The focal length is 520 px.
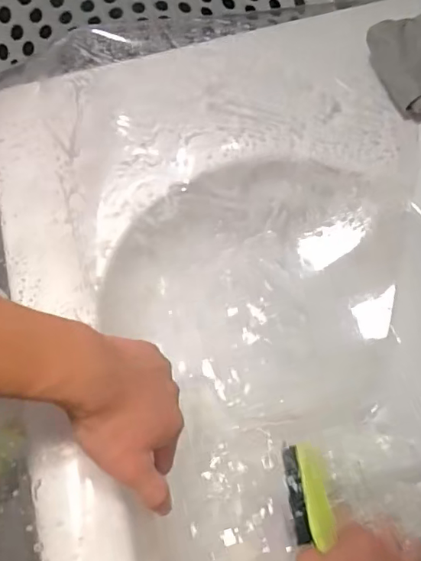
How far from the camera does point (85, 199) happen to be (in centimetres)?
43.5

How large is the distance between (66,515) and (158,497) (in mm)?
57

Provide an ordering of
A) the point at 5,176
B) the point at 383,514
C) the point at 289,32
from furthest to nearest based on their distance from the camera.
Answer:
the point at 289,32
the point at 383,514
the point at 5,176

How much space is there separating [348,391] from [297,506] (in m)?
0.106

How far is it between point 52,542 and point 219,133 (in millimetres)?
344

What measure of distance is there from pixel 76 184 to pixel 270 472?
296mm

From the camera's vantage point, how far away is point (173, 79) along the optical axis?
49.7 cm

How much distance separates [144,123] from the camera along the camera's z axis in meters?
0.481

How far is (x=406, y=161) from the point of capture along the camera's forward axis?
45.7 centimetres

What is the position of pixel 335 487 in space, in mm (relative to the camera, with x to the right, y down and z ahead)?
(109, 178, 455)

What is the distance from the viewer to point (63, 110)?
16.20 inches

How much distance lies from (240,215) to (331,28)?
22.0 centimetres

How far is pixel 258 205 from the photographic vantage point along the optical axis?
18.48 inches

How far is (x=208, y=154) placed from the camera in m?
0.471

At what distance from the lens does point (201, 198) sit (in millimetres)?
468

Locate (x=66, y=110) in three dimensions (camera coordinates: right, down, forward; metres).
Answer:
(-0.113, -0.135, 0.412)

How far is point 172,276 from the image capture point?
48.6 centimetres

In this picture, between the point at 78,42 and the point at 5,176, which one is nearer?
the point at 5,176

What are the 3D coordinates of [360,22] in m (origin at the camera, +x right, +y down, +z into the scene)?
(0.152, -0.262, 0.505)

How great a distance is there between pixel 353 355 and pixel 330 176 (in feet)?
0.536

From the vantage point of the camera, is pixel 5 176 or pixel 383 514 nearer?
pixel 5 176

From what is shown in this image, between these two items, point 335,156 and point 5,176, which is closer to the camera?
point 5,176

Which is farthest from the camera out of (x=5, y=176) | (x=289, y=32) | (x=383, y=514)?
(x=289, y=32)
